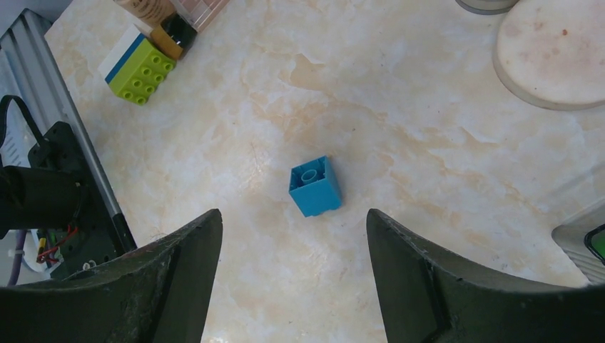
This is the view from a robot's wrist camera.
Input: If I poke the right side of the blue cube near column 316, row 196, as seen in the image, does it move closer to the beige disc?
Output: no
Input: Which horizontal direction in the image must a gripper holding the beige disc go to deliver it to the blue cube near column 316, row 196, left or right?
Output: left
Input: If y grows downward from the top of the photo, does the blue cube near column 316, row 196 have a bigger y than the beige disc?
Output: yes
